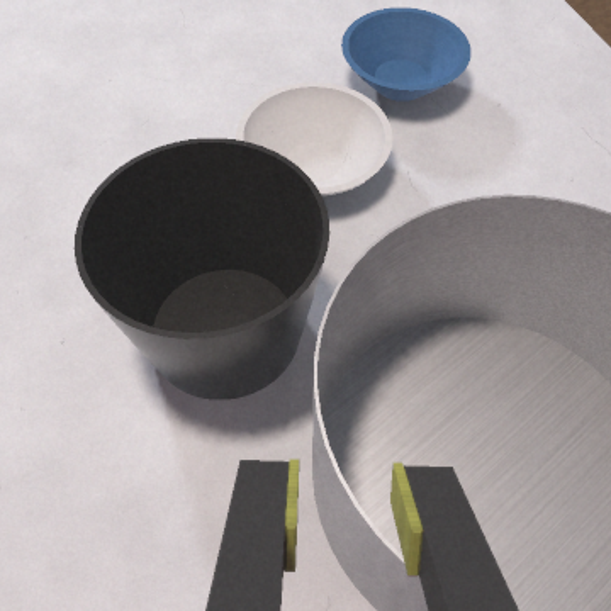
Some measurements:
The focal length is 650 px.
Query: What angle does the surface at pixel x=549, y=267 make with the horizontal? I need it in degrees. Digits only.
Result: 90
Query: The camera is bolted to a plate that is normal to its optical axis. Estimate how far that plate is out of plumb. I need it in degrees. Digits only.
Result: 58
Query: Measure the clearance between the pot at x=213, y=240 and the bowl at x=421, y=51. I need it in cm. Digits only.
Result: 13
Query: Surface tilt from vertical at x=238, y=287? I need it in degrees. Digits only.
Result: 90
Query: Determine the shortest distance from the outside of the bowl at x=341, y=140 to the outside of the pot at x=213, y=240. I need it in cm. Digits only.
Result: 4
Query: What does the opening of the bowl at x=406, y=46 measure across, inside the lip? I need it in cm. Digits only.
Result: 7
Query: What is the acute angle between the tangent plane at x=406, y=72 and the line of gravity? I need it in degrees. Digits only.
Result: 90
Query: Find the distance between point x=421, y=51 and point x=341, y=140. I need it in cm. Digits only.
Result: 9
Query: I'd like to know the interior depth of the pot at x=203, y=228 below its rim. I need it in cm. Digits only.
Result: 8
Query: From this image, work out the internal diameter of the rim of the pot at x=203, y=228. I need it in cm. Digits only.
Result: 10
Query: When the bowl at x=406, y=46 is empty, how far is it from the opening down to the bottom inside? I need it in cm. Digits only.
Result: 2
